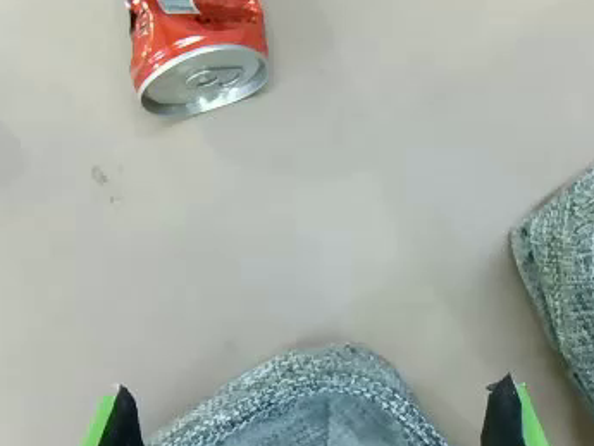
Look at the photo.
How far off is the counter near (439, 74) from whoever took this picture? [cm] Roughly 24.8cm.
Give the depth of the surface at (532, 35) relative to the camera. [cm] Roughly 24.5cm.
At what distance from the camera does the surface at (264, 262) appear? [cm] Roughly 24.6cm.
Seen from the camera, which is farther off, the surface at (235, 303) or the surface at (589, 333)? The surface at (235, 303).
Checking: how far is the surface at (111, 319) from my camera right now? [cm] Roughly 25.1cm.
